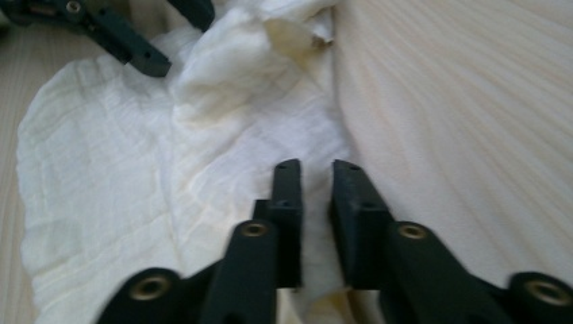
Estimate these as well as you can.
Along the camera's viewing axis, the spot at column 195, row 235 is 10.3cm out.
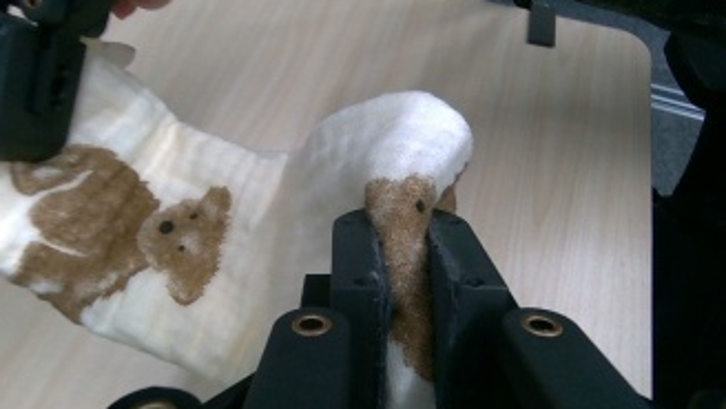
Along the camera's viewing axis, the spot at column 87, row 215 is 14.5cm out.
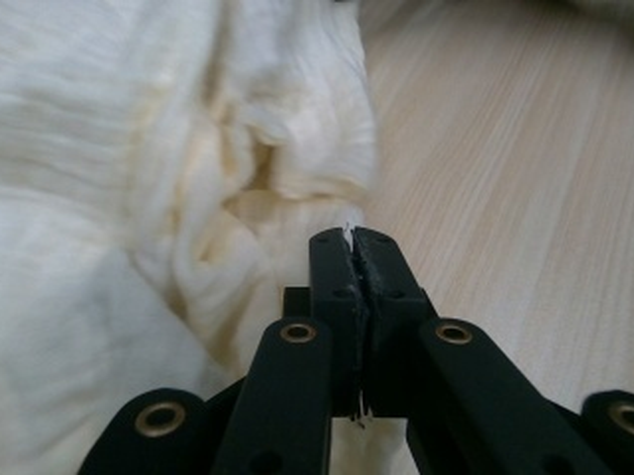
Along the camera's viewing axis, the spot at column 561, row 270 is 16.2cm out.
